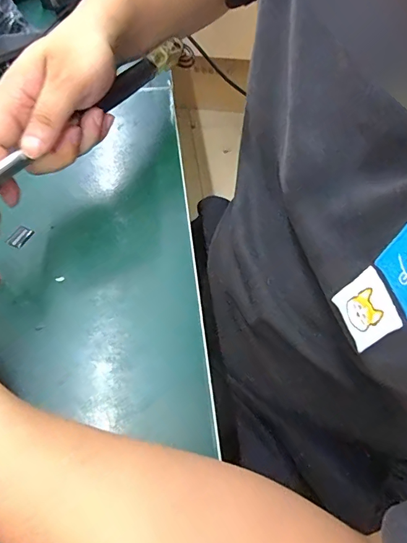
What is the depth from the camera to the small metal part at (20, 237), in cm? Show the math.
Edge pixels: (29, 228), (11, 247)
Actual span across the view: about 2.1 cm
Span in the image = sqrt((29 - 11)^2 + (247 - 228)^2) = 26 px
Focal length: about 410 px
Distance from the camera = focal length * actual span / span in the image = 410 * 2.1 / 26 = 33.1 cm
